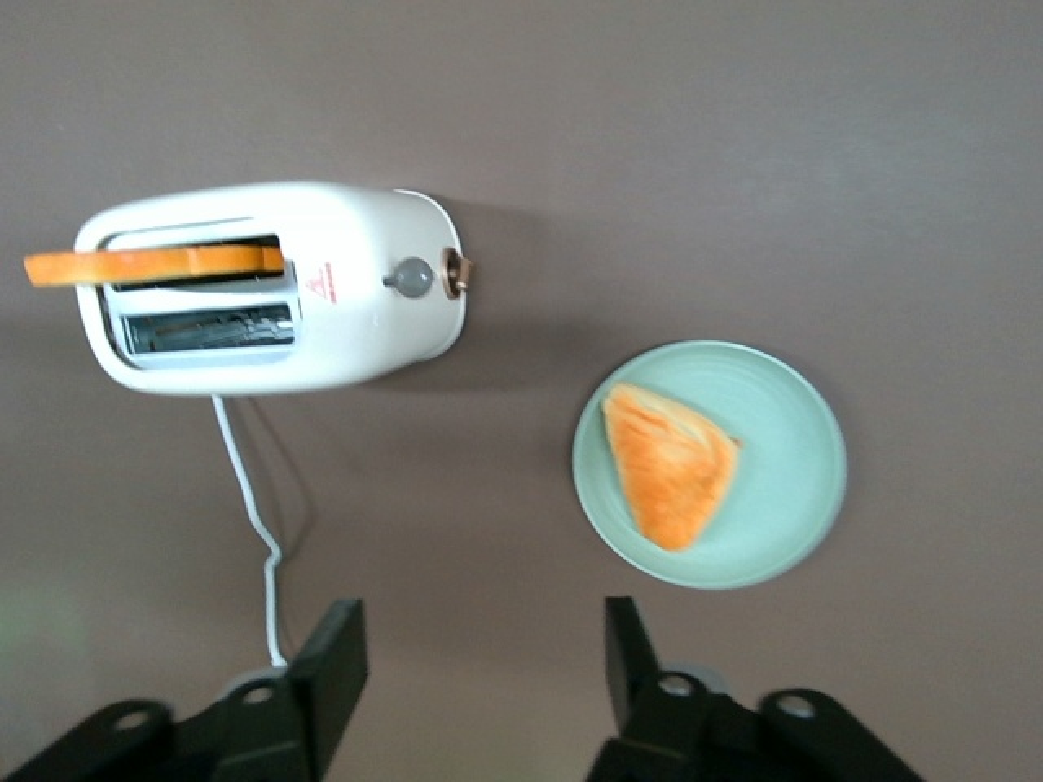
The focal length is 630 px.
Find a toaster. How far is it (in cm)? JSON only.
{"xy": [364, 300], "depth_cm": 36.9}
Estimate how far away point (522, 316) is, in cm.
51.2
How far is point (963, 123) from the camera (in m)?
0.414
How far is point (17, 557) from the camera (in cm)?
70.5
